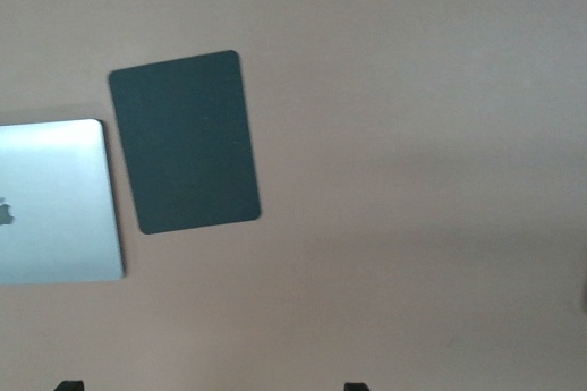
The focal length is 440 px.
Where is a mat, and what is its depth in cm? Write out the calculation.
Location: (184, 141)
Edges: (172, 60), (200, 227)
Size in the image = √((200 − 172)² + (227 − 60)²) = 169 px
Actual size ≈ 20.8 cm
Distance = focal length × actual size / size in the image = 440 × 20.8 / 169 = 54.2 cm
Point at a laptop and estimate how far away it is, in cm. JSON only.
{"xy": [6, 202], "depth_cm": 57.5}
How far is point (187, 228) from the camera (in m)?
0.58
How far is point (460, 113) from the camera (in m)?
0.53
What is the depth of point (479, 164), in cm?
54.2
